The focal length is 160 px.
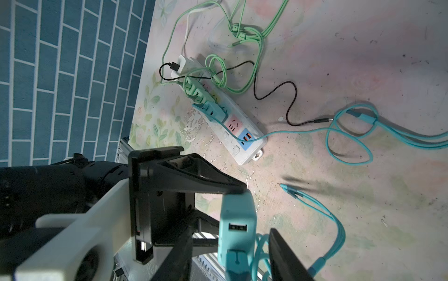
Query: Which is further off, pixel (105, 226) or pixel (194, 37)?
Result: pixel (194, 37)
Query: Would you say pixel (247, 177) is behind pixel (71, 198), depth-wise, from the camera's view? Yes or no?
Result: Yes
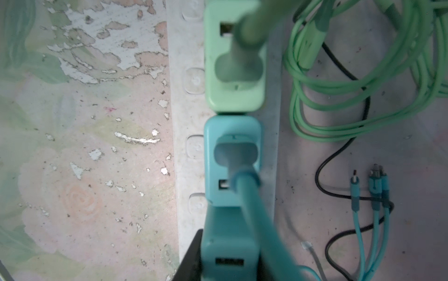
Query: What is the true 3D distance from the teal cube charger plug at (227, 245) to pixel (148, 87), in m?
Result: 0.130
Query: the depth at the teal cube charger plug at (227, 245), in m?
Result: 0.069
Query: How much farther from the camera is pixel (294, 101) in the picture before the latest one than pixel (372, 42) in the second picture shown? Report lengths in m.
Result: 0.182
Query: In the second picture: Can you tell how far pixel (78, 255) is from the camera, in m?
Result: 0.163
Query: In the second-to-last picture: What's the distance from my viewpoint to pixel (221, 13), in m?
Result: 0.406
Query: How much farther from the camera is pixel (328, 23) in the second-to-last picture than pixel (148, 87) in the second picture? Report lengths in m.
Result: 0.145
